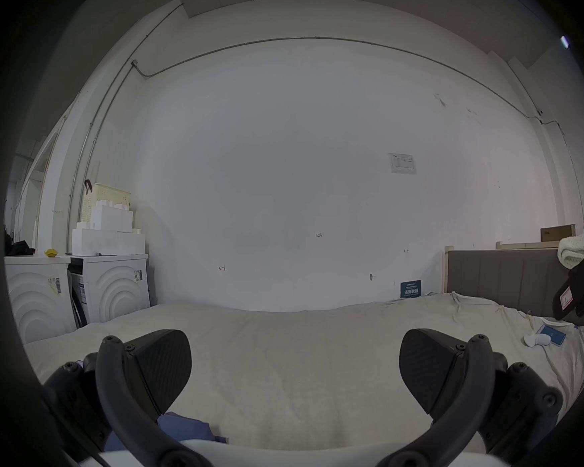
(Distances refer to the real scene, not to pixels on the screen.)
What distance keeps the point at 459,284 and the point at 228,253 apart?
1.54 meters

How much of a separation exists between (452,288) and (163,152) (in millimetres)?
2471

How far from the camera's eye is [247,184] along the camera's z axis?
4.081 feet

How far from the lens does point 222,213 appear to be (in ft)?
4.06

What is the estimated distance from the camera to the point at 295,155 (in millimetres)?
1240

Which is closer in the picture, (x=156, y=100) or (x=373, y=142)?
(x=373, y=142)

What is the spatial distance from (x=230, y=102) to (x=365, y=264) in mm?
1666

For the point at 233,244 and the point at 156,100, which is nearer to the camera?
the point at 233,244

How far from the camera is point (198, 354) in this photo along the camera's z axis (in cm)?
52.2

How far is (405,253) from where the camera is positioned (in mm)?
1143

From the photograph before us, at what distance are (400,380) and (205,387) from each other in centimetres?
52.6

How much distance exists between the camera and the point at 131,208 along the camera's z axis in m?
1.31

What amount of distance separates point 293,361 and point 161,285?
1.25m

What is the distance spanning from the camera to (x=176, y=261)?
1.23 meters

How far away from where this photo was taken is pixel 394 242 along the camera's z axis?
1.16 metres

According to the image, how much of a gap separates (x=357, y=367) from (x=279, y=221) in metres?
0.93

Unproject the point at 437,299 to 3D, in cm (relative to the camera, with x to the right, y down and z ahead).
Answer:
(88.1, 39.8, 88.3)

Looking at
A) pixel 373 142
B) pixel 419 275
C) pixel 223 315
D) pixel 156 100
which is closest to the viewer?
pixel 223 315

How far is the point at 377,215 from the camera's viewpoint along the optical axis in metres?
1.18

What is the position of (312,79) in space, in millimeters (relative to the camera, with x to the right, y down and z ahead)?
(175, -1346, 1291)

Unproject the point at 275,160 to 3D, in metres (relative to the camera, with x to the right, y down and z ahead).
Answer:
(-0.115, -0.505, 1.245)

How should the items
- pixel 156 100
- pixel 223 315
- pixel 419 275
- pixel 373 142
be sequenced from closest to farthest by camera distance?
1. pixel 223 315
2. pixel 419 275
3. pixel 373 142
4. pixel 156 100

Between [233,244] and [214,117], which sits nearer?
[233,244]
